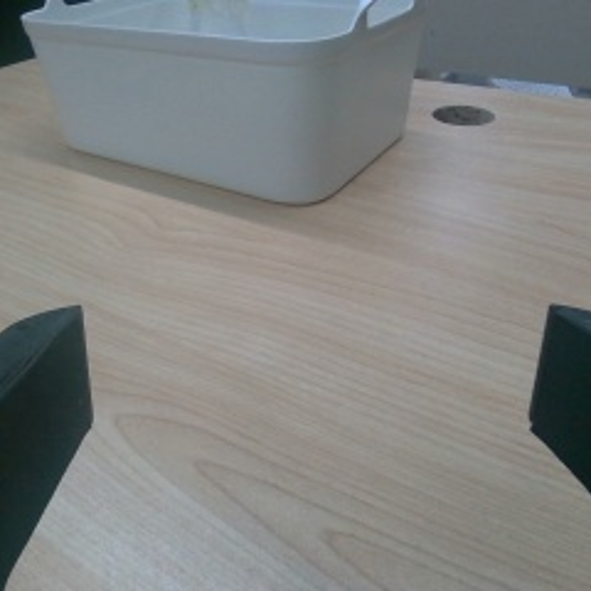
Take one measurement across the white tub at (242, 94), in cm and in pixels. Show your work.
Physical span ≈ 25.2 cm
Edges: (57, 102), (407, 102)
Apparent span = 407 - 57 = 350 px
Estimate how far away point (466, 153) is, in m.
0.38
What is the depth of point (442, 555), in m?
0.15
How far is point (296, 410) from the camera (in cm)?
20.0
